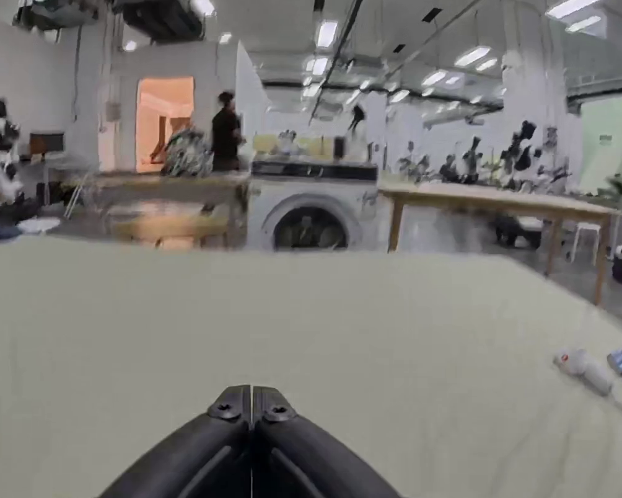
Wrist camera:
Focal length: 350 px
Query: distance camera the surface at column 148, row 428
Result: That's 0.329 meters.
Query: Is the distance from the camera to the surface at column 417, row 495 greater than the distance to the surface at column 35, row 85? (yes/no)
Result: No.
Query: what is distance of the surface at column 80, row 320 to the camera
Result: Around 0.519 meters.
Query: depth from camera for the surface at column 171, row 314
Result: Its depth is about 0.600 meters.
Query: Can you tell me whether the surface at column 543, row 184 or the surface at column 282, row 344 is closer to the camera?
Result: Going with the surface at column 282, row 344.
